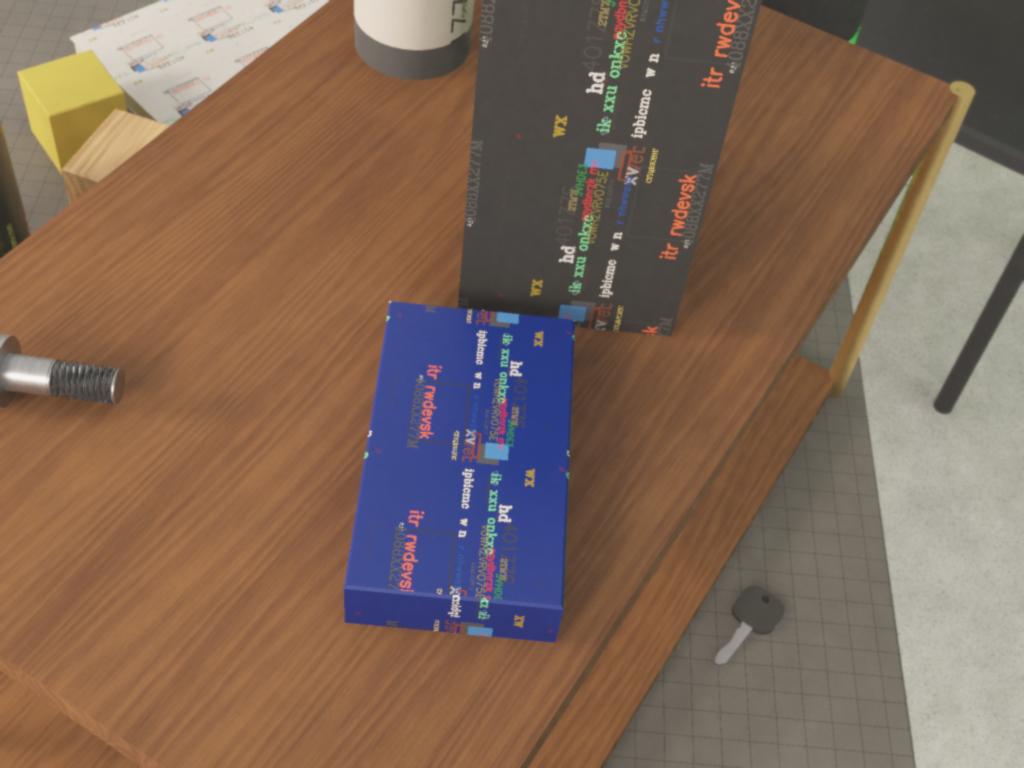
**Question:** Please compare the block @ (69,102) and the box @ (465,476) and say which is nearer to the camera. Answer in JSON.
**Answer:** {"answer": "box"}

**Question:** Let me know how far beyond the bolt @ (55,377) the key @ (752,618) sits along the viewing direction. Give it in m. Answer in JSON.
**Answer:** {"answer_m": 0.22}

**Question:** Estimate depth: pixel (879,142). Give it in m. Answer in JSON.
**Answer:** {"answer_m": 0.55}

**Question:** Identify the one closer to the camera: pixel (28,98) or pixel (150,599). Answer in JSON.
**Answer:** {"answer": "pixel (150,599)"}

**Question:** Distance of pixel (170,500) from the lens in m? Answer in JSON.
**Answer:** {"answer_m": 0.41}

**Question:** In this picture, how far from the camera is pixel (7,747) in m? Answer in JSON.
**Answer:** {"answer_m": 0.56}

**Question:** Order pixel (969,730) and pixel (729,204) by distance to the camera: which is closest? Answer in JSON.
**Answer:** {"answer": "pixel (729,204)"}

